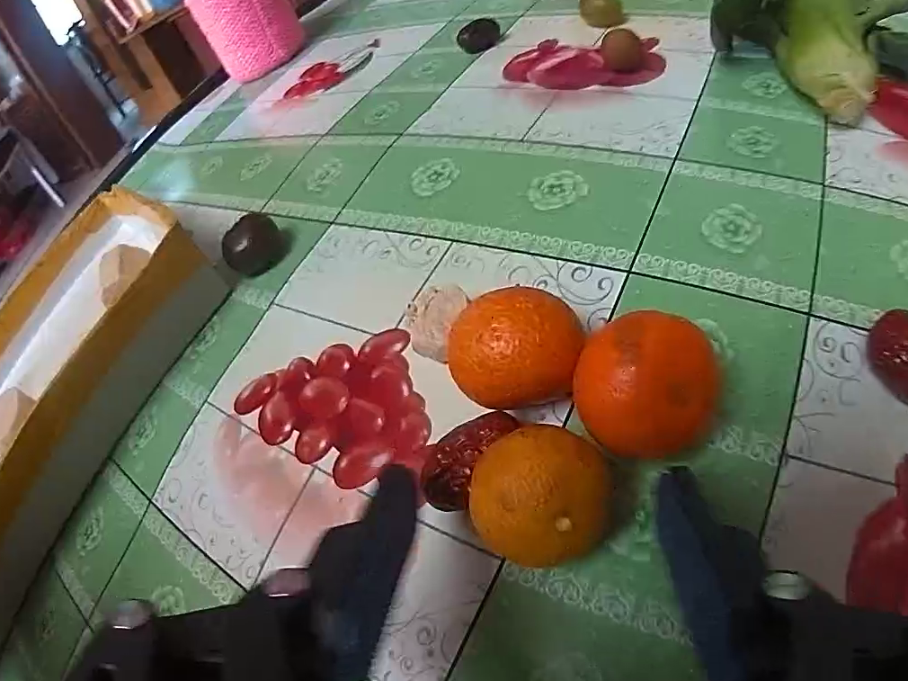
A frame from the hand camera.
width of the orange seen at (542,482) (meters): 0.030
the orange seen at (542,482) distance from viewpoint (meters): 0.109
